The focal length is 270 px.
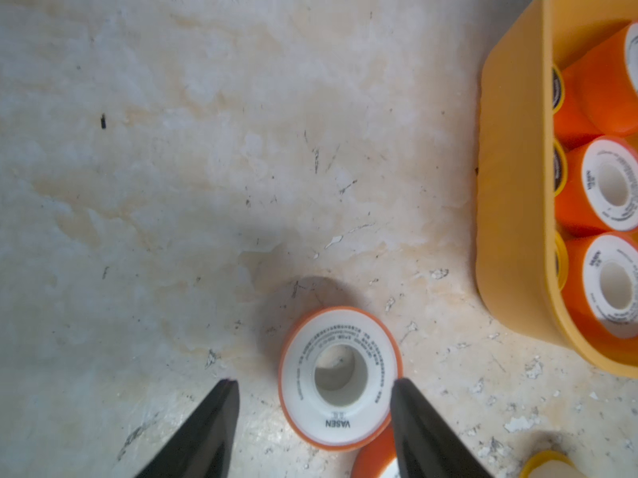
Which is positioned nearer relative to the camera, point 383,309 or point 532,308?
point 532,308

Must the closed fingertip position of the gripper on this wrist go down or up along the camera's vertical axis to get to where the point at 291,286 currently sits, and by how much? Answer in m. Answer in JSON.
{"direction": "up", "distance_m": 0.021}

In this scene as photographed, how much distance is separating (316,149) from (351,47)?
0.281 feet

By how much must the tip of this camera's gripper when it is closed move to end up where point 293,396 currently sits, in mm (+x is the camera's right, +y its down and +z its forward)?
(-14, 28, 48)

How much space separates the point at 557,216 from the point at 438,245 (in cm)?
10.2

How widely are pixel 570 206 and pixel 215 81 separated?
27.2 centimetres

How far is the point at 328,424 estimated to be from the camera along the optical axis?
0.145 m

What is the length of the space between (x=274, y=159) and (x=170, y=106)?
0.244 ft

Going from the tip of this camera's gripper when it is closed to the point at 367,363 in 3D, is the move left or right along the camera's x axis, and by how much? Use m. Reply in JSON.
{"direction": "right", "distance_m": 0.027}

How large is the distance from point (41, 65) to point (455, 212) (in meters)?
0.291

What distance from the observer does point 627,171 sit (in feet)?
0.663

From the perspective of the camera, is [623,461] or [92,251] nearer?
[92,251]

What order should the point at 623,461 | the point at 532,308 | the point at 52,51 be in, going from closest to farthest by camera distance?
the point at 532,308, the point at 52,51, the point at 623,461

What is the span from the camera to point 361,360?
0.161 m

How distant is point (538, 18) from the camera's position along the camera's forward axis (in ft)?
0.528

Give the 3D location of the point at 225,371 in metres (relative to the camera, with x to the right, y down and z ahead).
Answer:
(-0.056, 0.075, 0.161)

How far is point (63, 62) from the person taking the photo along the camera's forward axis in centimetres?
16.9

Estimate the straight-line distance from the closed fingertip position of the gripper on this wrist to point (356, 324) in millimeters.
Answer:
64

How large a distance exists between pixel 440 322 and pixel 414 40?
21.1 centimetres

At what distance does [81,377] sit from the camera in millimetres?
148

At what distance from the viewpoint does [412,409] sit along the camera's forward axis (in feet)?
0.263

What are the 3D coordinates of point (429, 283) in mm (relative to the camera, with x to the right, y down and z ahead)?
(79, 30, 192)

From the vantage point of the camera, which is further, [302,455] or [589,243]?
[589,243]

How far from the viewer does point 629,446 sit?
20.3 centimetres

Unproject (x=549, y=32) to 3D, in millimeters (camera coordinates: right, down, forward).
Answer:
(134, -113, 155)

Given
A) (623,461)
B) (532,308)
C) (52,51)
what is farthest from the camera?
(623,461)

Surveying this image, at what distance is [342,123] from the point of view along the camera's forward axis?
0.648 ft
